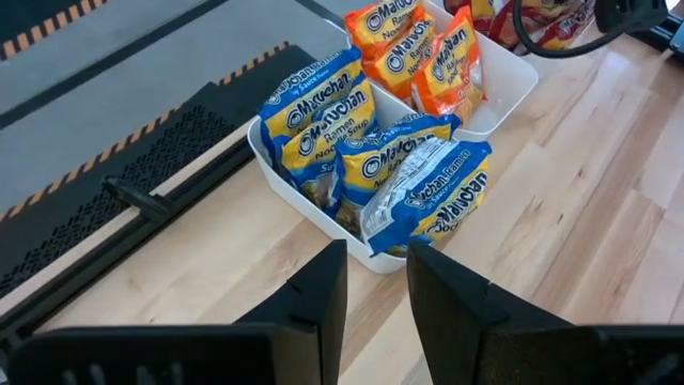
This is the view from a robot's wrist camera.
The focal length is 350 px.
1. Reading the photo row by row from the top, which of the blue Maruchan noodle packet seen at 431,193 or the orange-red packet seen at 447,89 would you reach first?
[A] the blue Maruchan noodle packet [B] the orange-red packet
B
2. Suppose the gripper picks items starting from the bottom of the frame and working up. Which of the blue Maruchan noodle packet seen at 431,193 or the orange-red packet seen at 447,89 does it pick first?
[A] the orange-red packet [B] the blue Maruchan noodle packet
B
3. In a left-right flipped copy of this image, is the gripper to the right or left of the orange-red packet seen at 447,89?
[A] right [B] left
A
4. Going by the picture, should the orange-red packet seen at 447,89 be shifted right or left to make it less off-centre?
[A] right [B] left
B
